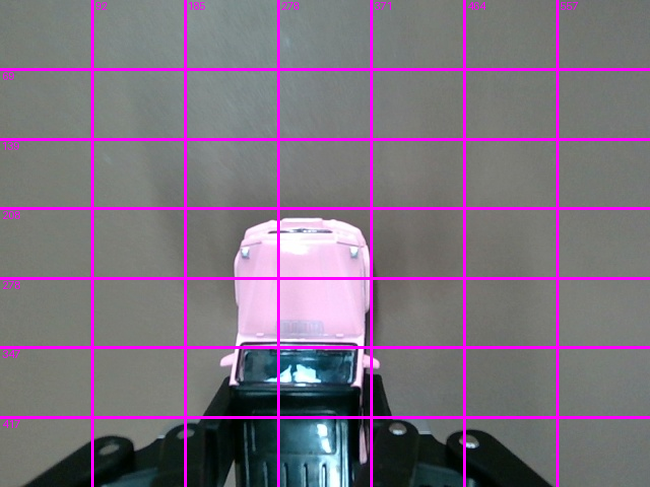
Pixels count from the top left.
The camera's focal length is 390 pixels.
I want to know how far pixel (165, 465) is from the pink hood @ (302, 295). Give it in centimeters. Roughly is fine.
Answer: Approximately 6 cm.
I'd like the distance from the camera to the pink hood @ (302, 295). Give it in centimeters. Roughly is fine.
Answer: Approximately 14 cm.
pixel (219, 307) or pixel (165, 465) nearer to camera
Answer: Pixel (165, 465).
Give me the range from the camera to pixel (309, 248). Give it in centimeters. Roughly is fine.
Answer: Approximately 14 cm.
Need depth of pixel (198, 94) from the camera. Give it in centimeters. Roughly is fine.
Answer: Approximately 16 cm.
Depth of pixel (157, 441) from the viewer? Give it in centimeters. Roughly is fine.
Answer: Approximately 12 cm.
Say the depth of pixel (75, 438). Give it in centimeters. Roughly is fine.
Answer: Approximately 18 cm.
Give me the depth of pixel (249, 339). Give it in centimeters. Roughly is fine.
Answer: Approximately 14 cm.
